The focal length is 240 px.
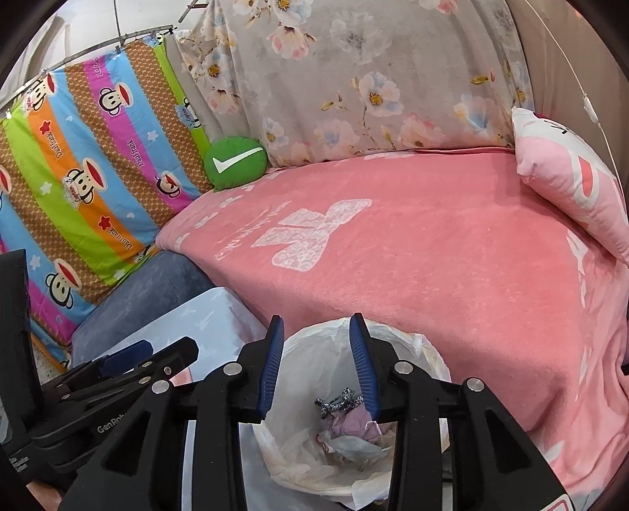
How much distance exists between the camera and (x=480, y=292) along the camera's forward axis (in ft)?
0.892

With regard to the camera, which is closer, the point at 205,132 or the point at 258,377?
the point at 258,377

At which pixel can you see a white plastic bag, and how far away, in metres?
[409,346], 0.288 metres

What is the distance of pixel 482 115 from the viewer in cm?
51.3

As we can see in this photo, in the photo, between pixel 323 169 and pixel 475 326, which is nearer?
pixel 475 326

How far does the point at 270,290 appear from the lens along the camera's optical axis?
1.533ft

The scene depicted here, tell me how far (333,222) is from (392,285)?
246 mm

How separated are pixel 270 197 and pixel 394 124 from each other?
52.2cm

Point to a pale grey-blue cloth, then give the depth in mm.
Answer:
[354,444], 325 mm

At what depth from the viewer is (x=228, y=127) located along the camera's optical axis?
1.128 metres

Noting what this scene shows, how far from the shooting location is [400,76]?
0.568 meters

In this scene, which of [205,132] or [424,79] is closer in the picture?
[424,79]

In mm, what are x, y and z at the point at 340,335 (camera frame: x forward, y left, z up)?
(356, -37, -108)

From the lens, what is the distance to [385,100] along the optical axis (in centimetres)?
66.7

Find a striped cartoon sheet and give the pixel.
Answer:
(79, 176)

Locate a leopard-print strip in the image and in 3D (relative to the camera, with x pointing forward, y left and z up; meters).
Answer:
(338, 401), at (0.419, -0.044, -0.266)

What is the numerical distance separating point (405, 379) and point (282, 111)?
111.8 cm

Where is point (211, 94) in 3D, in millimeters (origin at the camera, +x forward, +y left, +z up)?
(947, 540, 880)

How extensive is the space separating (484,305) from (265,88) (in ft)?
3.645

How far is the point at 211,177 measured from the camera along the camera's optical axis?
1190mm

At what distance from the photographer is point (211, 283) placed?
0.895 metres
